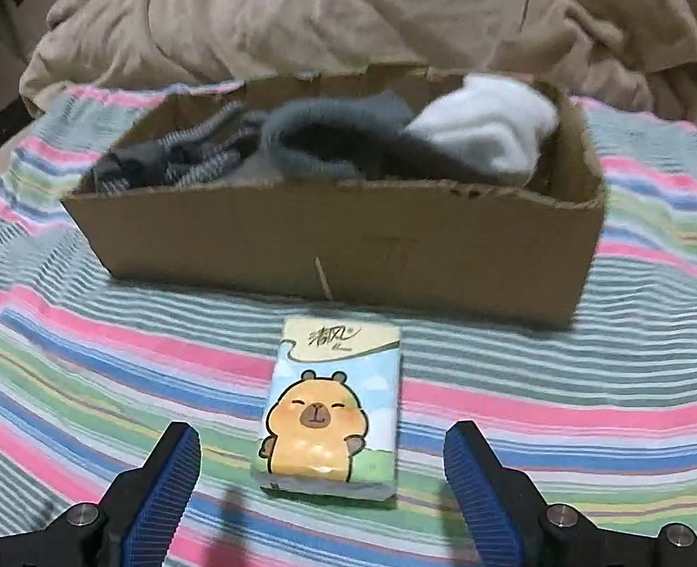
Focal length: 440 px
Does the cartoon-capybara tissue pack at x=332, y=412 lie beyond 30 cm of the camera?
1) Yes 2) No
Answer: 2) No
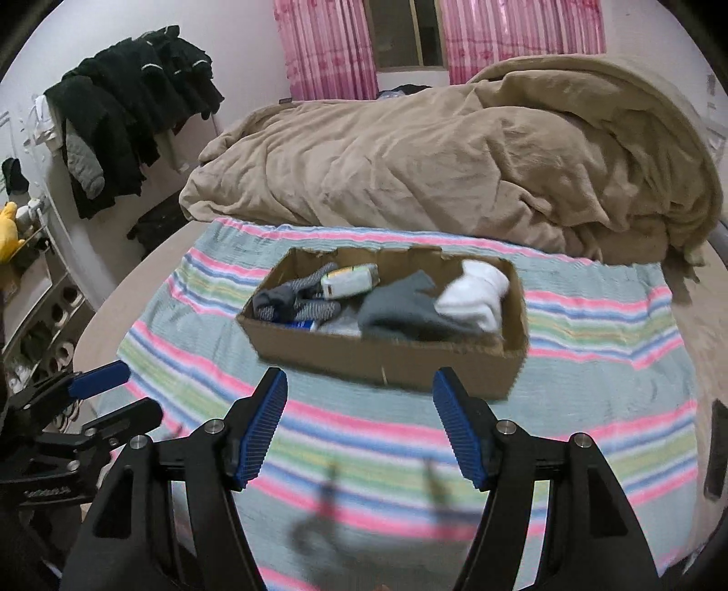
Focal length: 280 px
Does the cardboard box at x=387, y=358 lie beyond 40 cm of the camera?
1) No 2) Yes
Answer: 1) No
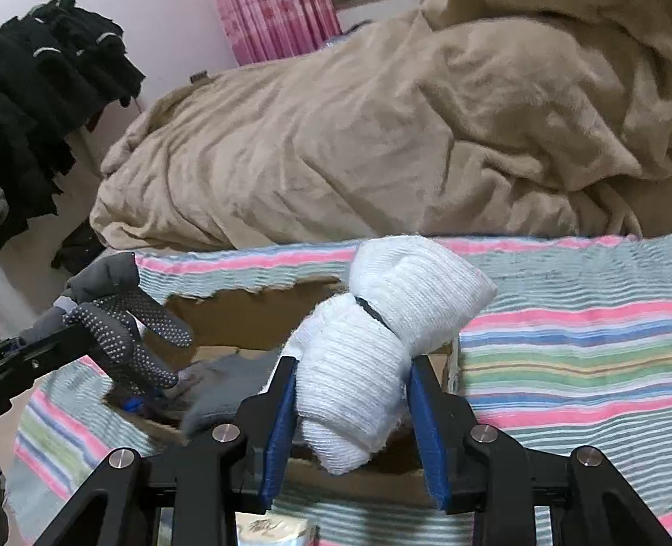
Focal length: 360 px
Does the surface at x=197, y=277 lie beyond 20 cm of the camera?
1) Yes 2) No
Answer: 1) Yes
